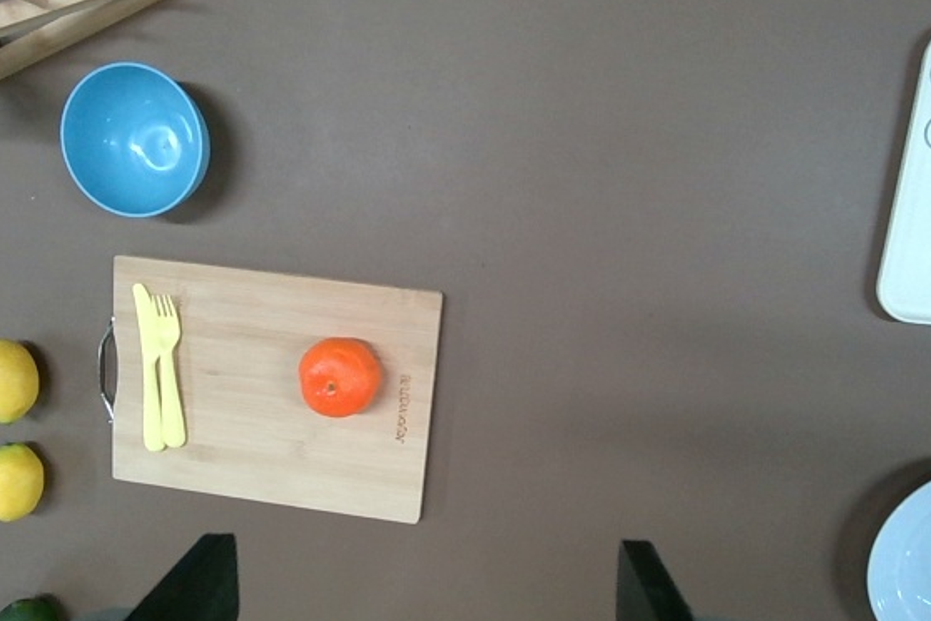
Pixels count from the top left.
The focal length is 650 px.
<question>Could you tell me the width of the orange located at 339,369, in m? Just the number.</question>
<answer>0.074</answer>
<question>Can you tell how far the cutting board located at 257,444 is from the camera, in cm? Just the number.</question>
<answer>66.2</answer>
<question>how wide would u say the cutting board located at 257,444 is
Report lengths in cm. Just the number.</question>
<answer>32.5</answer>
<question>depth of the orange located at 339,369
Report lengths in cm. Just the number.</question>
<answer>58.3</answer>
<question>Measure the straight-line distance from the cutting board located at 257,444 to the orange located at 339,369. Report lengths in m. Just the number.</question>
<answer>0.152</answer>
